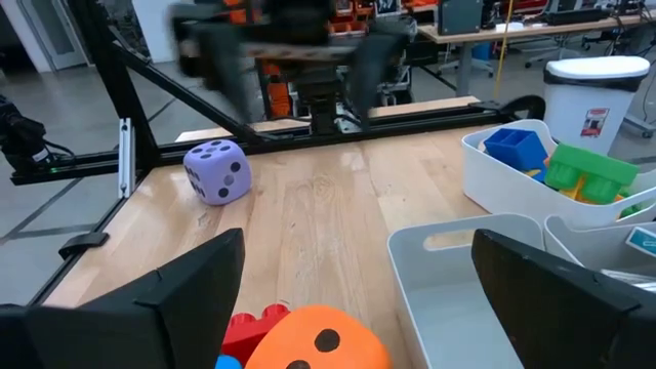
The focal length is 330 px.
What's the depth to pixel (610,139)? Reply in plain English. About 6.2 feet.
the depth at pixel (598,25)? Reply in plain English. I'd say 6.5 feet.
Roughly how far is pixel (610,139) from pixel (598,25) in the actual scene? Reply in plain English. Straight line: 2.3 feet.
Measure how far pixel (557,15) and pixel (463,16) are from each other. Reply in plain English. roughly 1.9 feet
Please tell me the depth of pixel (557,15) as seen from the camera. Reply in plain English. Roughly 6.7 feet.
How far is pixel (255,241) away from pixel (321,282)? Reply in plain English. They're about 0.4 feet apart.
How far away from the viewer does pixel (557,84) sit? Reply in plain English. Depth: 5.8 feet.
